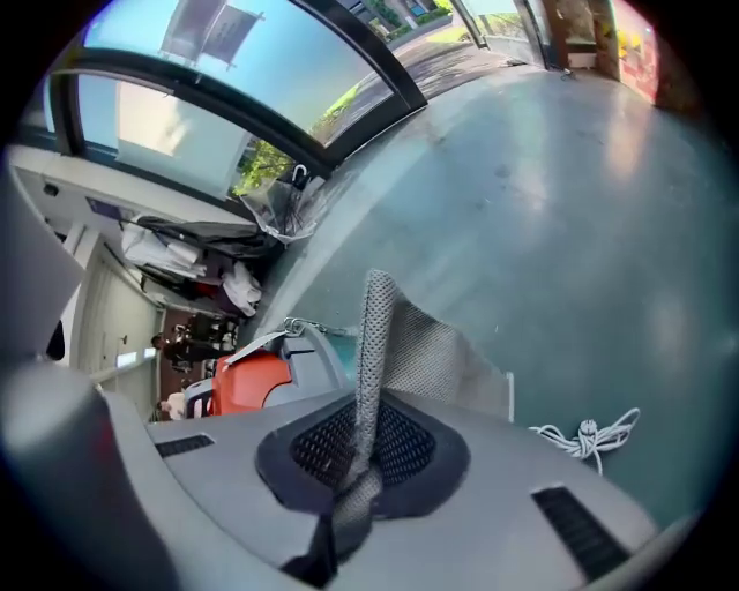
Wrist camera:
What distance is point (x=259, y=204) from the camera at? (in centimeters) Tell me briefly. Looks like 102.1 centimetres.
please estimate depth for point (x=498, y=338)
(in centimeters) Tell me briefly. I'd estimate 35.9 centimetres.
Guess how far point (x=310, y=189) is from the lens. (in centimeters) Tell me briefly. Its depth is about 121.6 centimetres.
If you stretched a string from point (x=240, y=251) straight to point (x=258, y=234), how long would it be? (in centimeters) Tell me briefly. ~19.8 centimetres
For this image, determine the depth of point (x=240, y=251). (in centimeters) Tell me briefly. About 119.1 centimetres.
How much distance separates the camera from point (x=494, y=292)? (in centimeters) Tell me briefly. About 38.3 centimetres from the camera.
